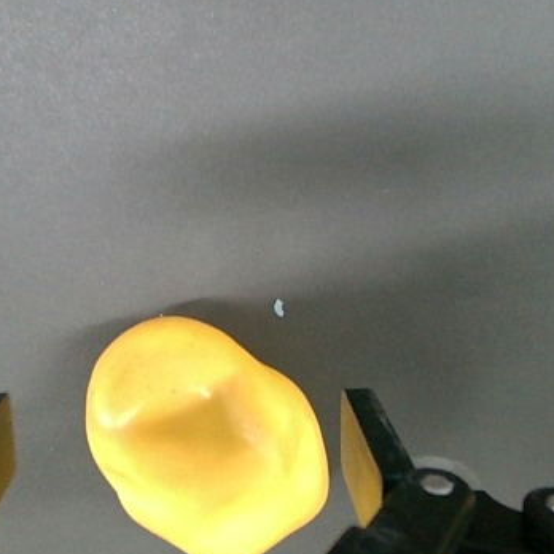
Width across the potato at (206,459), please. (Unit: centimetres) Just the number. 8.7
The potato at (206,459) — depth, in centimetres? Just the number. 19.1
